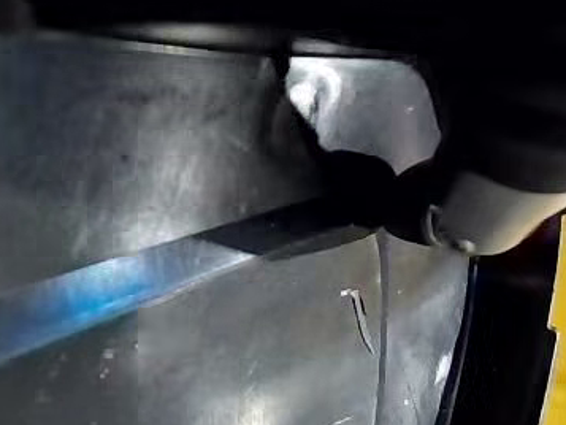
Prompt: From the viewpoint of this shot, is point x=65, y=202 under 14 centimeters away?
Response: Yes.

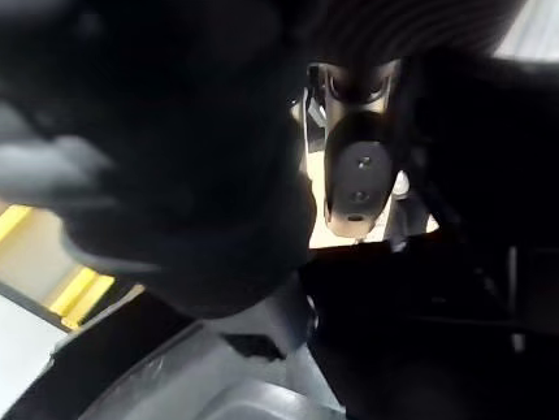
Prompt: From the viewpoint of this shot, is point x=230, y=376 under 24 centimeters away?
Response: Yes.

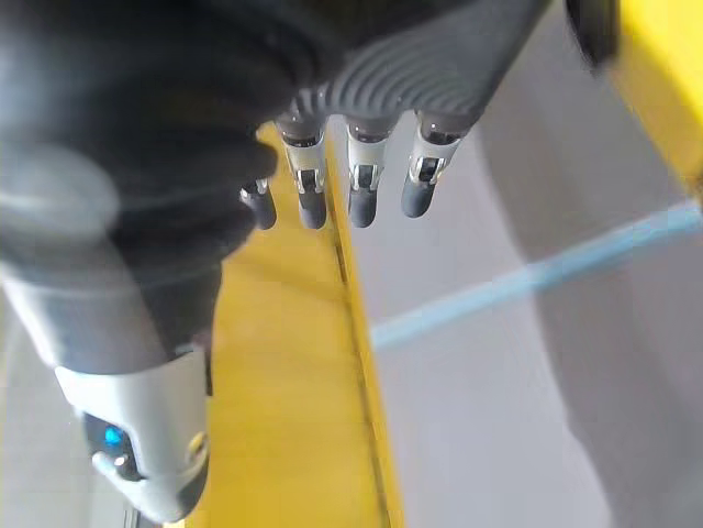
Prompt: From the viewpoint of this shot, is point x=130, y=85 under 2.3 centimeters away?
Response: No.

